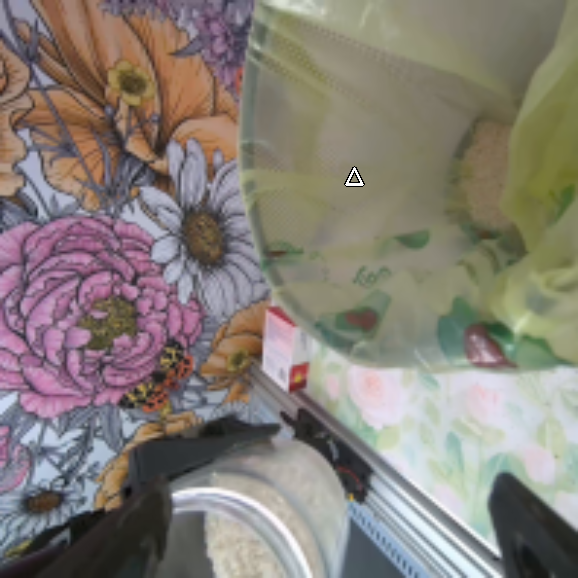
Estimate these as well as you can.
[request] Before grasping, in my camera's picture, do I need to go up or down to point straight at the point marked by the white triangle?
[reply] up
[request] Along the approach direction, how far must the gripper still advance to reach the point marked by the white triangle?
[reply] around 22.5 cm
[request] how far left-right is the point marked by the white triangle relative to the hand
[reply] 1.6 cm to the right
